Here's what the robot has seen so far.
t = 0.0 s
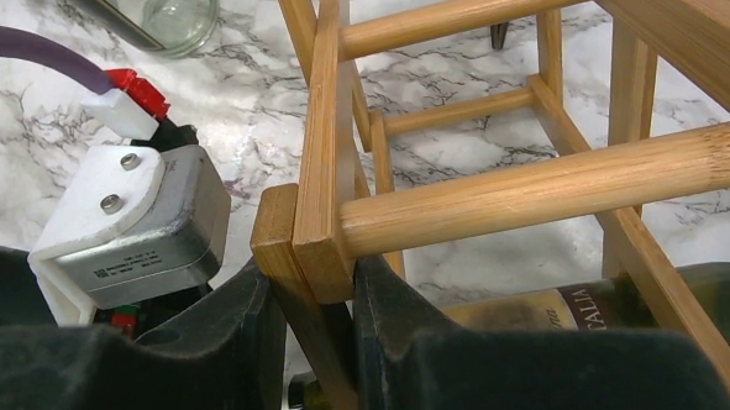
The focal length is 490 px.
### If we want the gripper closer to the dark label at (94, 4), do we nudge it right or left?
left

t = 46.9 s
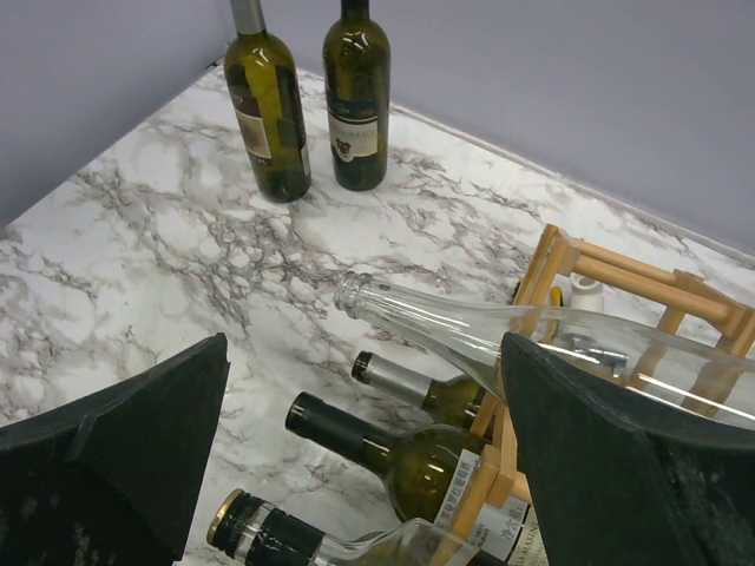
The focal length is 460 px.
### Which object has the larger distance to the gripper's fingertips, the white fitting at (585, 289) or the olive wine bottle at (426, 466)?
the white fitting

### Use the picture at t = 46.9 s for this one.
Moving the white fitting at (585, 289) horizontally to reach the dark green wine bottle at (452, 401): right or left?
left

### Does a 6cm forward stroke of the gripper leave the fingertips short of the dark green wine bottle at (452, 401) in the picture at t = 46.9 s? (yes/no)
yes

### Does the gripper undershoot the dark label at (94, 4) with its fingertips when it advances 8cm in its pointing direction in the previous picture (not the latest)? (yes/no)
yes

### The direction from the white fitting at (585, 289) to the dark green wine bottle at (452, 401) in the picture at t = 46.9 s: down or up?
down

